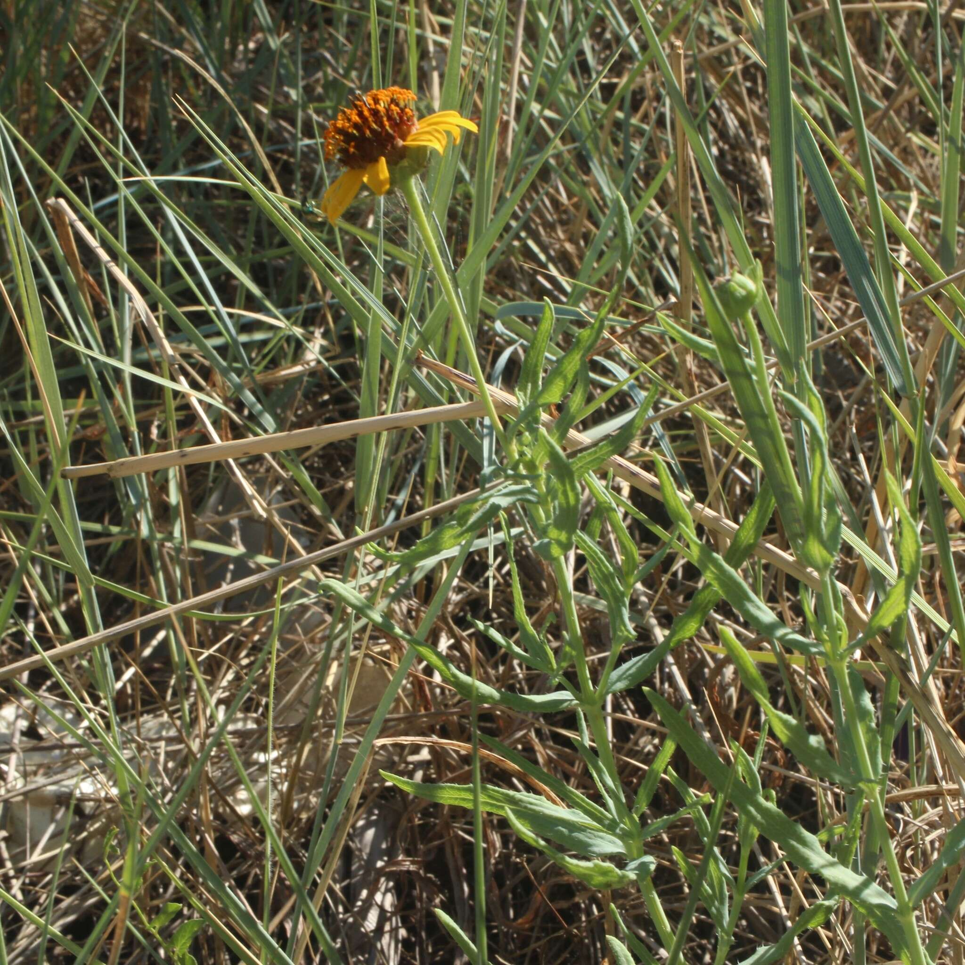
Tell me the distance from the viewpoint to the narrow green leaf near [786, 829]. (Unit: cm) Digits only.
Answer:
27.6
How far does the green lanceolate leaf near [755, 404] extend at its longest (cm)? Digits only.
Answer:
5.0
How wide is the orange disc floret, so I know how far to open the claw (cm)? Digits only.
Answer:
2.0
